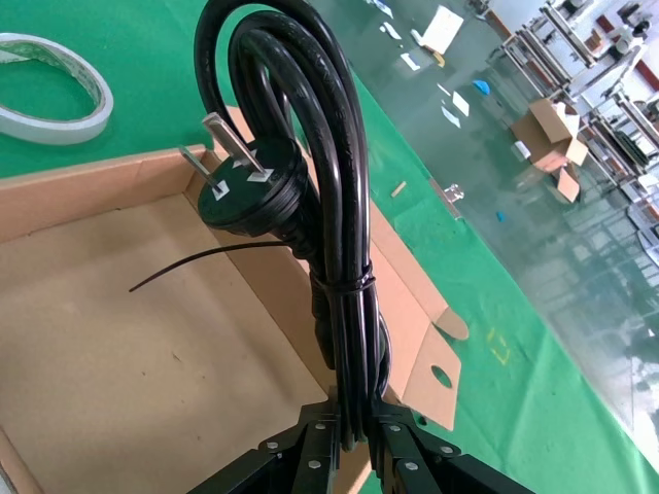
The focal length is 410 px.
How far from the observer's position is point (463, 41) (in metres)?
4.714

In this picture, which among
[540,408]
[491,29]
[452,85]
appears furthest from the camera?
[491,29]

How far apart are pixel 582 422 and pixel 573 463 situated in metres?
0.082

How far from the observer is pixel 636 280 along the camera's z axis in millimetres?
4249

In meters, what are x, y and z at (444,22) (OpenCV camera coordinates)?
(1.002, -2.027, 3.562)

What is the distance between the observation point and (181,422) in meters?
0.240

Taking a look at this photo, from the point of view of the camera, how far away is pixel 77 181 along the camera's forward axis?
230 mm

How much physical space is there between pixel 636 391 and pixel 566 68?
184.65 inches

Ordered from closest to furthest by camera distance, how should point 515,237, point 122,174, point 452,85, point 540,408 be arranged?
point 122,174 → point 540,408 → point 515,237 → point 452,85

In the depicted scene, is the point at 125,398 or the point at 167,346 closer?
the point at 125,398

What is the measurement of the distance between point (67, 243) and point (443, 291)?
0.389 metres

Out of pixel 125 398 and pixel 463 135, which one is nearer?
pixel 125 398

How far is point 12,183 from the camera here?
19.9 centimetres

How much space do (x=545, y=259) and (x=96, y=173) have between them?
327.3 centimetres

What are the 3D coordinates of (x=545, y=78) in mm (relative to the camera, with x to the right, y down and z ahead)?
(3002, -2405, 5618)

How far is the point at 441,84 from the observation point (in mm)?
3481

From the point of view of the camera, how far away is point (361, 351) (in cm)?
12.5

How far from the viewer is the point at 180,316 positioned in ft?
0.897

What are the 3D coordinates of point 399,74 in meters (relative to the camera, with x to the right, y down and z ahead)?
(0.503, -1.311, 3.009)

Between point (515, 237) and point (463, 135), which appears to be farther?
point (463, 135)

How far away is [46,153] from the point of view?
0.275m

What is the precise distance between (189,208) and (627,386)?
3467 millimetres

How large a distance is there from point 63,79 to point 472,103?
12.966 feet
